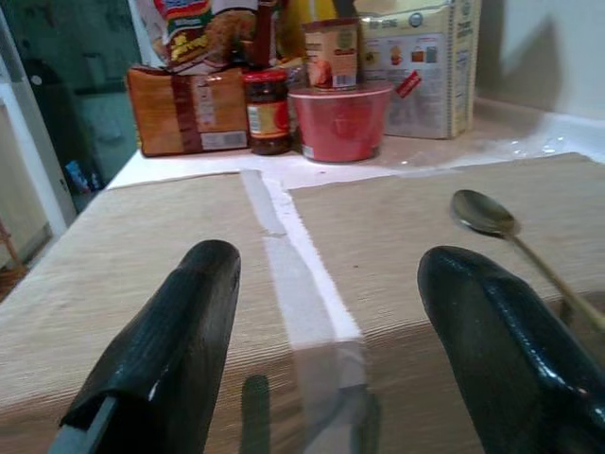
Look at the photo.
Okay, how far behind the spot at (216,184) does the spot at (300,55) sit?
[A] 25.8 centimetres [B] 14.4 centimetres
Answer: [B] 14.4 centimetres
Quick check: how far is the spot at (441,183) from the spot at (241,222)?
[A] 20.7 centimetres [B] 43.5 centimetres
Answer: [A] 20.7 centimetres
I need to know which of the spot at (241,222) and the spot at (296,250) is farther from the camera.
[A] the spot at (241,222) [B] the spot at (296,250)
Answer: [A] the spot at (241,222)
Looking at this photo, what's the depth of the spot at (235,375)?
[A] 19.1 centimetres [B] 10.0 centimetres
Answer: [A] 19.1 centimetres
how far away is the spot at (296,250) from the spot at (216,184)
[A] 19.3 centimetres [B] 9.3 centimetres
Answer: [A] 19.3 centimetres
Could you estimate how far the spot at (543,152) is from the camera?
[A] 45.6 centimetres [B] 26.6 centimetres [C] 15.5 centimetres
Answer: [A] 45.6 centimetres
